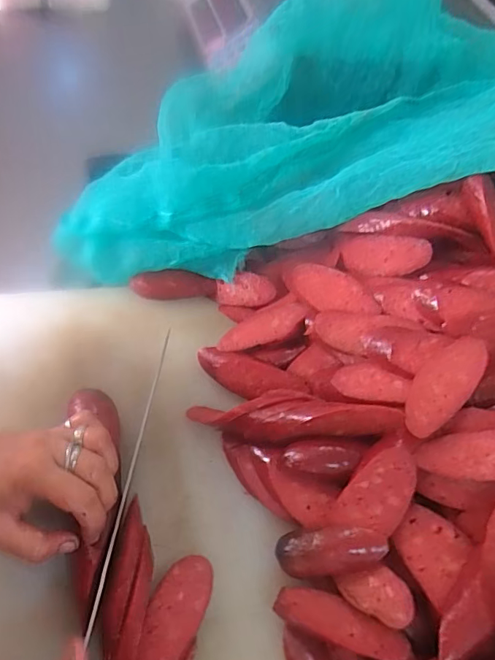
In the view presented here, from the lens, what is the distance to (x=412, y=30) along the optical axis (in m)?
0.786

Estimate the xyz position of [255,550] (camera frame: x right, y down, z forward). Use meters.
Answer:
(0.006, 0.170, 0.354)

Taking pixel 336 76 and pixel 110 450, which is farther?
pixel 336 76

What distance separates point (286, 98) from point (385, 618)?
0.639m

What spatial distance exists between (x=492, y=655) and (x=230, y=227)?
37.8 centimetres

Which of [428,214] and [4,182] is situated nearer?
[428,214]

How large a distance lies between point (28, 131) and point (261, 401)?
1150 millimetres

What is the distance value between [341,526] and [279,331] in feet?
0.575

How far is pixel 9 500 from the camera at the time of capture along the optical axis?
27.5 cm

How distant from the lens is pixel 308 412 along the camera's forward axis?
0.379 m

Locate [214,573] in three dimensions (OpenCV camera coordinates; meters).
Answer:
(-0.025, 0.181, 0.335)

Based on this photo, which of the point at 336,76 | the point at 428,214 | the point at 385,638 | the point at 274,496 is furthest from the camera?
the point at 336,76

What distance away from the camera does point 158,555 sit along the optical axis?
0.330m

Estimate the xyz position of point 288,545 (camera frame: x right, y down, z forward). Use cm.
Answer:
(2.9, 16.0, 34.6)

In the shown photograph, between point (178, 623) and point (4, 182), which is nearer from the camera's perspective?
point (178, 623)

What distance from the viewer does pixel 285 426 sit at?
0.377 meters

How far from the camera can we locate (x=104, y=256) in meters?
0.470

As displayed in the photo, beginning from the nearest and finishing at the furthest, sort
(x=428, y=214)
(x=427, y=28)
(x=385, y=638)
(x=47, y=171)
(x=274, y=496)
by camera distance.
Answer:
(x=385, y=638)
(x=274, y=496)
(x=428, y=214)
(x=427, y=28)
(x=47, y=171)

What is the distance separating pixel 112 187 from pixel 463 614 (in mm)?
441

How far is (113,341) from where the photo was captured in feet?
1.446

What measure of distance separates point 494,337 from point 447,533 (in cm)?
14.8

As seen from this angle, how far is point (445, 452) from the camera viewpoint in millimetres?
353

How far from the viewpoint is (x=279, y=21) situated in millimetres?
693
